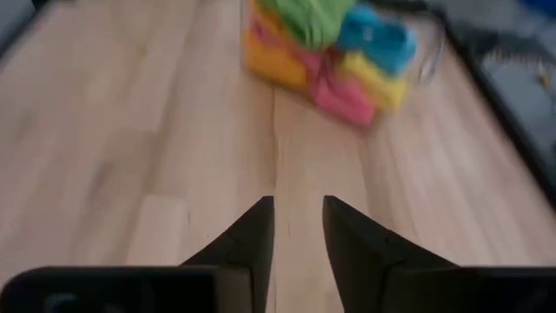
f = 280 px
1. What is the separation between the fingertips and the green cloth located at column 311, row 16? In cm, please. Round it.
28
